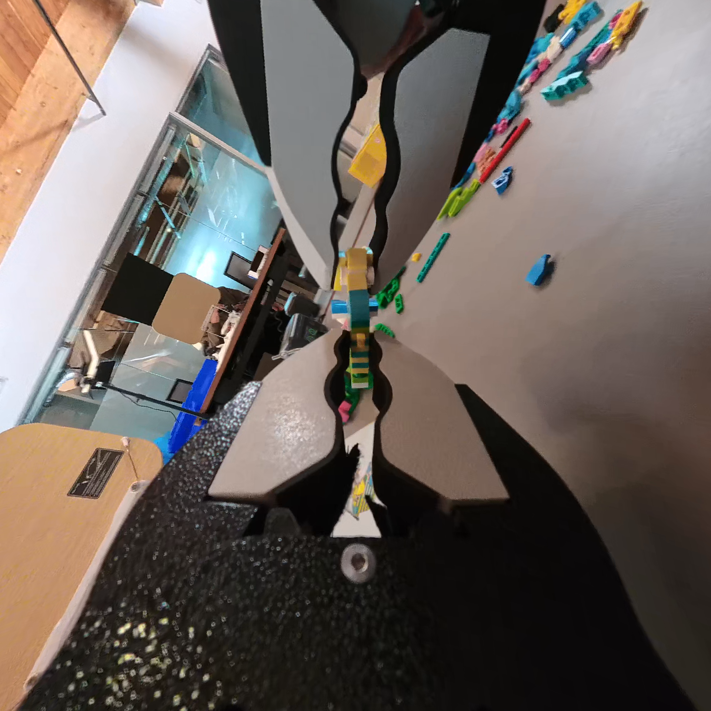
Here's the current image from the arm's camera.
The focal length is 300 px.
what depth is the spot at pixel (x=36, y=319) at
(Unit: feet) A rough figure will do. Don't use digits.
Ten feet.

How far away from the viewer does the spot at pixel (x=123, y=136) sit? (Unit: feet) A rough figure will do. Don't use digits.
Ten feet.

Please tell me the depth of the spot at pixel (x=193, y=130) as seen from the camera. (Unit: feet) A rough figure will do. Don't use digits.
Eleven feet.

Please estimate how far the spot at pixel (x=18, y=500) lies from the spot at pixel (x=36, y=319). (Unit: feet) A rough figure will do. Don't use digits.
Thirteen feet.

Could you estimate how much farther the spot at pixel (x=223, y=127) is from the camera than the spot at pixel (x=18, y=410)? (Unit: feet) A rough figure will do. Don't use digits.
Three feet.

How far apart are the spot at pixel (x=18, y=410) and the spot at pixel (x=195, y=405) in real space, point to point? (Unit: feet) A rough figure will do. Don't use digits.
Nine feet.

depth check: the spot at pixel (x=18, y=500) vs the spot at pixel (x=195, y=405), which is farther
The spot at pixel (x=195, y=405).

